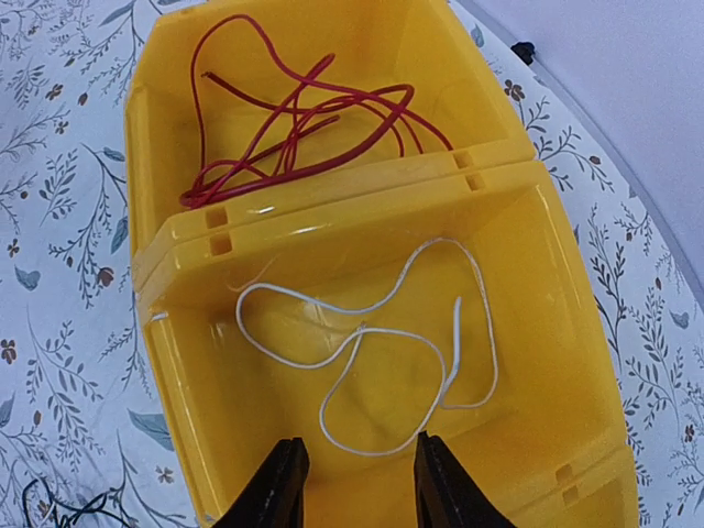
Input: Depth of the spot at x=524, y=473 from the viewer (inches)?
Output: 4.3in.
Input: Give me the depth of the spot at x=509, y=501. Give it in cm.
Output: 10.1cm.
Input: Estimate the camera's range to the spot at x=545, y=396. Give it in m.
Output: 0.148m.
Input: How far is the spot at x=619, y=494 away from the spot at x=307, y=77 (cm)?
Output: 25.1cm.
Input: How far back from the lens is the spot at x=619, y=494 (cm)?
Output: 10.3cm.
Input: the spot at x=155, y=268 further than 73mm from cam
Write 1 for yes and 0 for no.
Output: 1
